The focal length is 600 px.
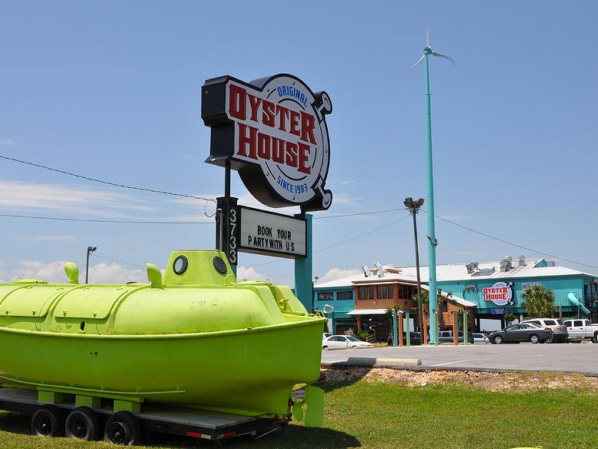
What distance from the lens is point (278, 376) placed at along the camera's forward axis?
8766mm

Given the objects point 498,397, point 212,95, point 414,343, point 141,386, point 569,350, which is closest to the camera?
point 141,386

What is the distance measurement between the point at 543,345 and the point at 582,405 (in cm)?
1873

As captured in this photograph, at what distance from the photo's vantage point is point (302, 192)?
17687 millimetres

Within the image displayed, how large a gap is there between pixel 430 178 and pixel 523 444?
29.9 metres

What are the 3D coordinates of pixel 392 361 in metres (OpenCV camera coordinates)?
(2.66, 3.89, 17.03)

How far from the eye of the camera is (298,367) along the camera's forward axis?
353 inches

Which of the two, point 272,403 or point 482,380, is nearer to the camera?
point 272,403

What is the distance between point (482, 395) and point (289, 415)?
18.6 feet

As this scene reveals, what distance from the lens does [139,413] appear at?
354 inches

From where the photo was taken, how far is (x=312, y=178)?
1819 centimetres

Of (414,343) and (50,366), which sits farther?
(414,343)

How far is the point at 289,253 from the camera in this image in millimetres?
17031

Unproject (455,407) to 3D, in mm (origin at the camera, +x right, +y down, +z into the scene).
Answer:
(3259, 3820, 12518)

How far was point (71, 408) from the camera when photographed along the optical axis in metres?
9.50

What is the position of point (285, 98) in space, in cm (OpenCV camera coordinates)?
(-40, -368, 1747)

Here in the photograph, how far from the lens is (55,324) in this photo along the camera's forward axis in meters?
9.45

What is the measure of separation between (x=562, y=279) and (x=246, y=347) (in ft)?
173

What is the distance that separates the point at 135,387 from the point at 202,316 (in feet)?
5.11

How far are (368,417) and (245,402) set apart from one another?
3.63 m

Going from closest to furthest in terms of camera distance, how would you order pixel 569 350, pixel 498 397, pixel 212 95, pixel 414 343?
pixel 498 397
pixel 212 95
pixel 569 350
pixel 414 343

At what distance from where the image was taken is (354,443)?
9352 mm
